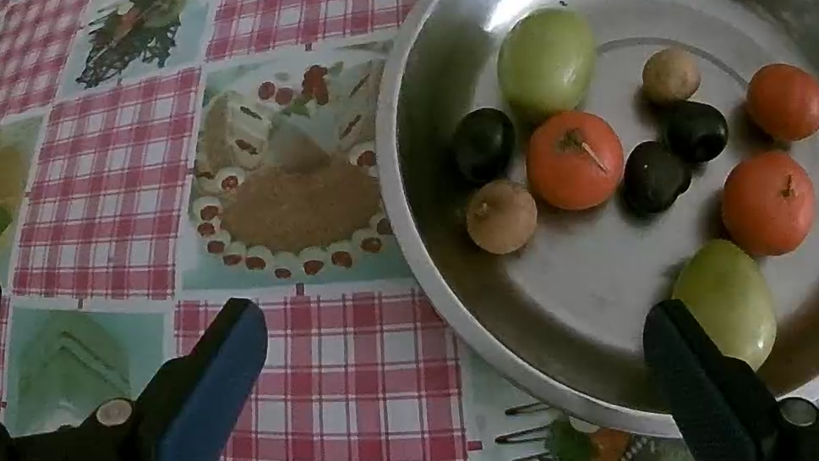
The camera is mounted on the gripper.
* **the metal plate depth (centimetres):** 18
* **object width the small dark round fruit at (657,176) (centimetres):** 3
